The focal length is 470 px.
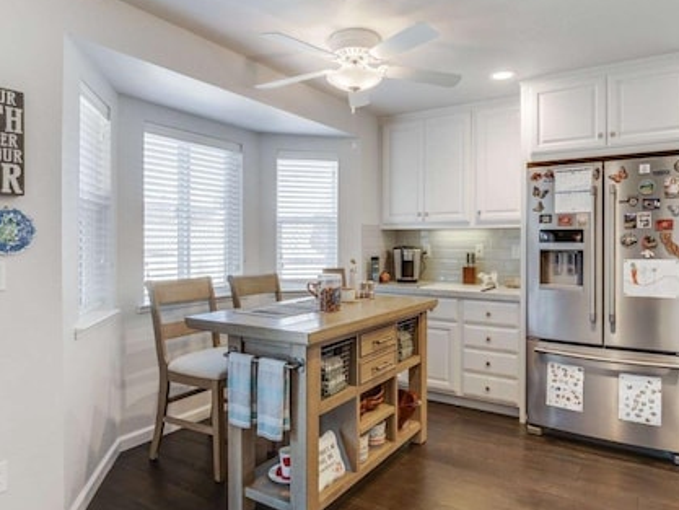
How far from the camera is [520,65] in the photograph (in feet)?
10.2

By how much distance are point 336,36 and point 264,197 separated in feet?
5.99

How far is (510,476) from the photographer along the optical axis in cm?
268

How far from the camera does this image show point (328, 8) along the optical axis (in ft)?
7.64

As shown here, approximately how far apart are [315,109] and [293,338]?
224 centimetres

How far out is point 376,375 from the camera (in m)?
2.56

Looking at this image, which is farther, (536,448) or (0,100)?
(536,448)

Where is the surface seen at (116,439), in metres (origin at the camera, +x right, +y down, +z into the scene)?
(-1.38, 1.13, 2.98)

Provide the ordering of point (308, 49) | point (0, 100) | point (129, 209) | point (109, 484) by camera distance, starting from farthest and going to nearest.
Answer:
point (129, 209)
point (109, 484)
point (308, 49)
point (0, 100)

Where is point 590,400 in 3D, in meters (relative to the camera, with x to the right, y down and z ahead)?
(1.63, 0.94, 3.05)

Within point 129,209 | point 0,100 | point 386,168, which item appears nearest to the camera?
point 0,100

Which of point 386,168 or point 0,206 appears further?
point 386,168

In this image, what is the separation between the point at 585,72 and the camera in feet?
10.3

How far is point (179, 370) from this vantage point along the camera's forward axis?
2790mm

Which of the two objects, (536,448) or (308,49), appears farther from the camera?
(536,448)

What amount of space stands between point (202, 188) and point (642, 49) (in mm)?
3091

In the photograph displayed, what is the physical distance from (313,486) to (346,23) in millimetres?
2273

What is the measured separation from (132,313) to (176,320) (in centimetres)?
29

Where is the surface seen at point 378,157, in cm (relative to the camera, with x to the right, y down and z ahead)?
(37, -93, 443)

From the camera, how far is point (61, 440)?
7.07ft

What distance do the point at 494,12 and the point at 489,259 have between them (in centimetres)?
227

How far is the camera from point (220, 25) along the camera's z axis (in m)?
2.55

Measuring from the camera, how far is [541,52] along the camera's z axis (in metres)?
2.89
